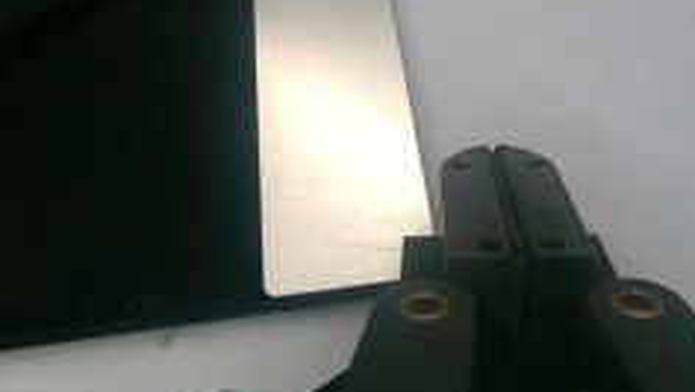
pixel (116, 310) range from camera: 10.9 cm
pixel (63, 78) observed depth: 13.0 cm
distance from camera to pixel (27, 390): 10.5 cm
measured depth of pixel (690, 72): 12.7 cm
